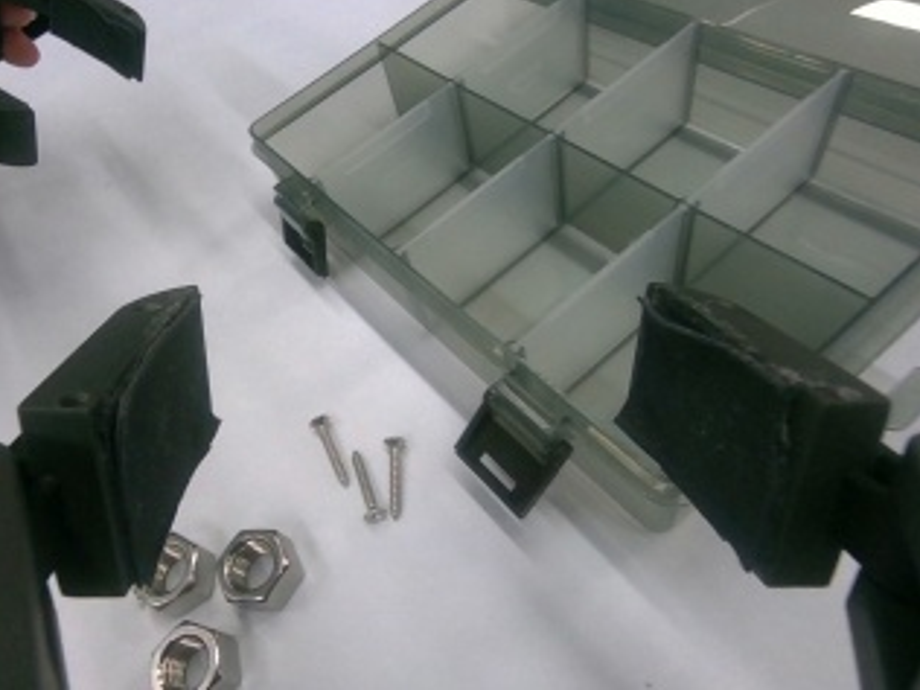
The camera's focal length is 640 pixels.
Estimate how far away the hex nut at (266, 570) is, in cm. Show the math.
True size ~ 2.3 cm
Endpoints: (219, 570), (301, 570)
Apparent size = 301 - 219 = 82 px
Distance = focal length * true size / apparent size = 640 * 2.3 / 82 = 18.0 cm
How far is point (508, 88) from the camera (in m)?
0.24
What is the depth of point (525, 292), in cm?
21.5
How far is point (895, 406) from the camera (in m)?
0.13
